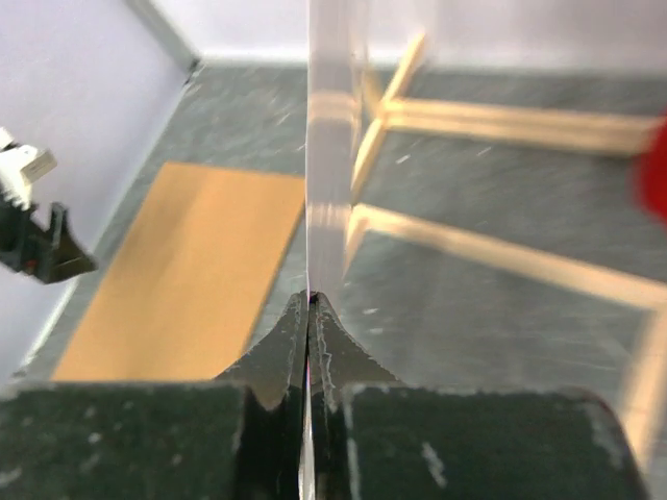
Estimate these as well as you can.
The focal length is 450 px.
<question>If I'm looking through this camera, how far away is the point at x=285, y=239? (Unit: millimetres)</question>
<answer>595 millimetres</answer>
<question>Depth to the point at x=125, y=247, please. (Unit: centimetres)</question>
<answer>70.7 centimetres</answer>
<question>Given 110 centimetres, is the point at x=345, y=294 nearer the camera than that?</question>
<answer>yes</answer>
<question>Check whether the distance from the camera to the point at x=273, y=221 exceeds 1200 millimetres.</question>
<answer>no</answer>
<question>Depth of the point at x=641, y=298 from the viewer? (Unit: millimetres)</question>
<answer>416 millimetres</answer>
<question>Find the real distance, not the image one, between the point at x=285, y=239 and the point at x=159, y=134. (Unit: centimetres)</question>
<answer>37.8 centimetres</answer>
